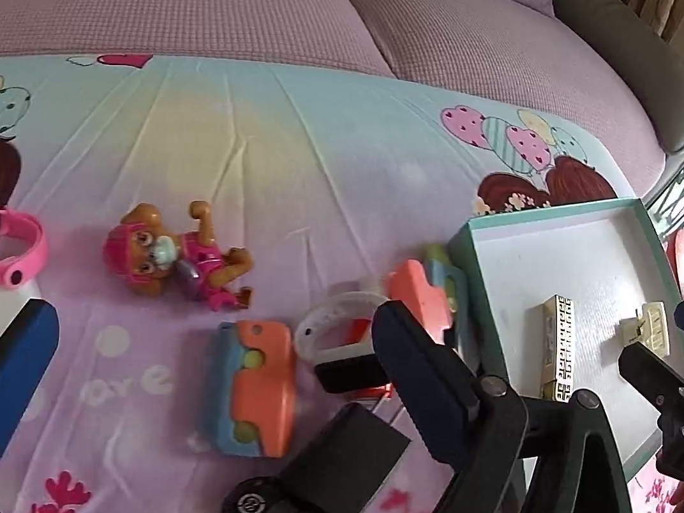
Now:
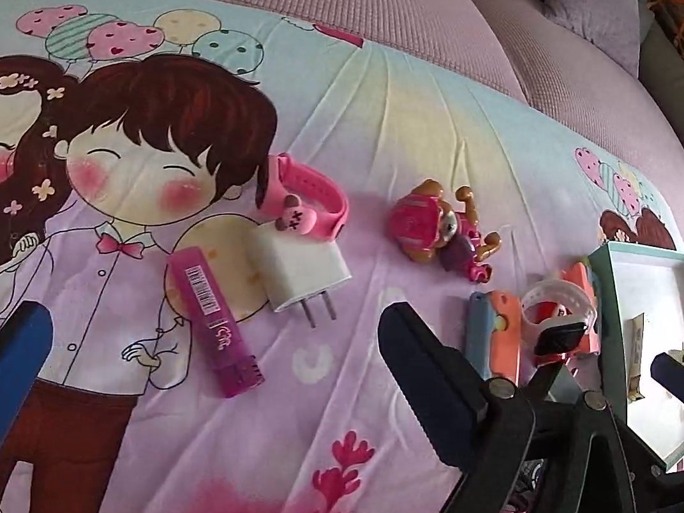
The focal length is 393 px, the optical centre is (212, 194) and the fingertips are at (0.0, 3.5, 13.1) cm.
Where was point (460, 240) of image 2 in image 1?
[180, 267]
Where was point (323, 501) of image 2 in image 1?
out of view
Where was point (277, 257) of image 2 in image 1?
out of view
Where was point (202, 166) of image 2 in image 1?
out of view
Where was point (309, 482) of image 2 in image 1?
out of view
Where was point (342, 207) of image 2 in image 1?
[31, 251]
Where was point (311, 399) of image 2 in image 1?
[25, 437]
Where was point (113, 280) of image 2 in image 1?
out of view
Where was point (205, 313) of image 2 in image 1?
out of view
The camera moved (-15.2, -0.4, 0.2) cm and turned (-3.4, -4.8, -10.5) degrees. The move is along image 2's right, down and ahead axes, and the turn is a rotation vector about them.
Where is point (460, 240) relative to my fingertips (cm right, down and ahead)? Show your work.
Match in image 1: (180, 267)
Lens distortion: too large to triangulate
Estimated depth ~ 19.8 cm
Right of the camera ~ 14.7 cm
Down from the camera ~ 2.7 cm
From the fingertips = (right, down, depth) - fingertips = (14.7, 2.7, 19.8) - (0.0, 3.5, 13.1) = (14.7, -0.8, 6.7) cm
If I closed now, would that point be between the fingertips? no
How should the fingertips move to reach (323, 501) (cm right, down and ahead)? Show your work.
Match in image 1: out of view, so can't triangulate
Estimated depth ~ 13.8 cm
Right of the camera ~ 5.2 cm
Down from the camera ~ 14.5 cm
From the fingertips = (right, down, depth) - fingertips = (5.2, 14.5, 13.8) - (0.0, 3.5, 13.1) = (5.2, 11.0, 0.7) cm
If I closed now, would that point be between the fingertips? no
